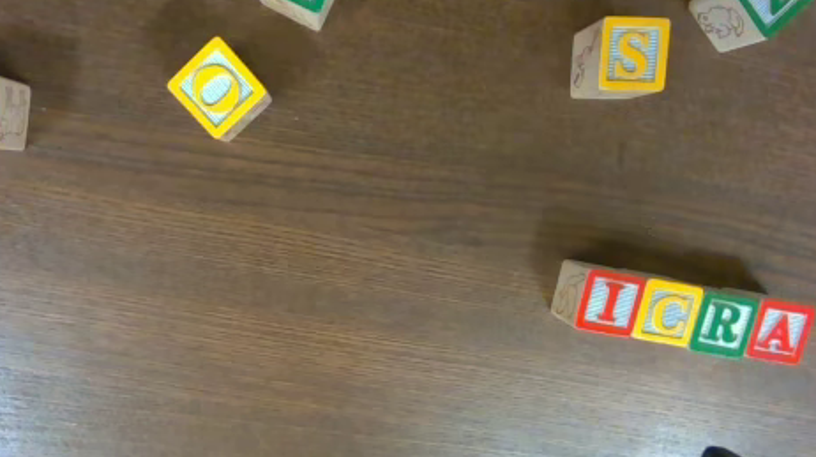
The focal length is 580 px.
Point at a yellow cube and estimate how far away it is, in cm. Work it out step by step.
Location: (622, 46)
Opposite edges: (573, 58), (666, 58)
Size in pixels = 666 - 573 = 93 px
True size ~ 4.0 cm
Depth = focal length * true size / size in pixels = 580 * 4.0 / 93 = 24.9 cm
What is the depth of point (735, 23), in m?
0.262
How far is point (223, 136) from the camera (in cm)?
24.7
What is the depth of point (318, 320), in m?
0.292
